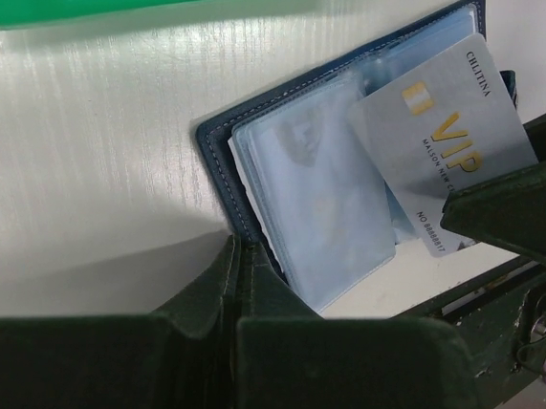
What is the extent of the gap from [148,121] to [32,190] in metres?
0.040

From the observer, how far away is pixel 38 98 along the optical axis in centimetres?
10.3

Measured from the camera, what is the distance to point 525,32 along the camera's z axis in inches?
8.69

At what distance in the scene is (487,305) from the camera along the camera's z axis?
28.8cm

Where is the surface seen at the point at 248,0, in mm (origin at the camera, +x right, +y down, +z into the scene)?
(-9, -71, 128)

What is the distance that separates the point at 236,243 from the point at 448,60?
4.00 inches

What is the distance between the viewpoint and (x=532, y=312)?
323 mm

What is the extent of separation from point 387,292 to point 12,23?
204mm

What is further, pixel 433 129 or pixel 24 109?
pixel 433 129

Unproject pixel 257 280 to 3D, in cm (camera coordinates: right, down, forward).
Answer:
(-0.4, 2.0, 10.1)

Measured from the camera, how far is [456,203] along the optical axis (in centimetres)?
13.5

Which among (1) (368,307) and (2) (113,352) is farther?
(1) (368,307)

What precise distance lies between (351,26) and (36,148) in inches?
4.93

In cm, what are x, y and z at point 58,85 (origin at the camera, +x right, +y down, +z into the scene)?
(-6.2, -3.4, 10.5)

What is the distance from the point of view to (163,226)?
13.3cm

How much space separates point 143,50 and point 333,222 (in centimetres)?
9.7

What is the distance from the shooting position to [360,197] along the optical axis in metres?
0.164

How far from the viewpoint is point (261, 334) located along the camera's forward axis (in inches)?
1.30

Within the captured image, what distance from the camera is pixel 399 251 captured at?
0.210m

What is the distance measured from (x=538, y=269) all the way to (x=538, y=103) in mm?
150

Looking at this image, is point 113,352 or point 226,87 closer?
point 113,352

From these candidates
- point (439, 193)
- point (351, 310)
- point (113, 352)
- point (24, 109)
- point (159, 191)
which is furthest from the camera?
point (351, 310)

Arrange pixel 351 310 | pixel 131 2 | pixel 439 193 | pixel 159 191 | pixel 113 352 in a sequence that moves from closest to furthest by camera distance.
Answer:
pixel 113 352, pixel 131 2, pixel 159 191, pixel 439 193, pixel 351 310
